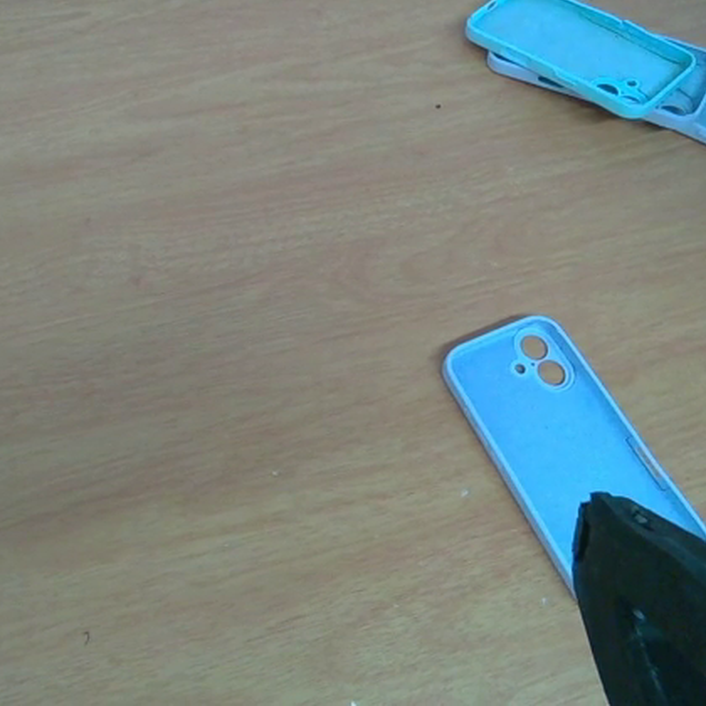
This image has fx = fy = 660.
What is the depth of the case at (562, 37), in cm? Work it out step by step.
Actual span ≈ 15.2 cm
Edge pixels: (491, 1), (671, 92)
Span in the image = √((671 − 491)² + (92 − 1)²) = 202 px
Distance from the camera = focal length × actual span ÷ span in the image = 660 × 15.2 ÷ 202 = 49.7 cm
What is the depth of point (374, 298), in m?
0.400
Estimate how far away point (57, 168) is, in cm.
44.6
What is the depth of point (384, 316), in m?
0.394
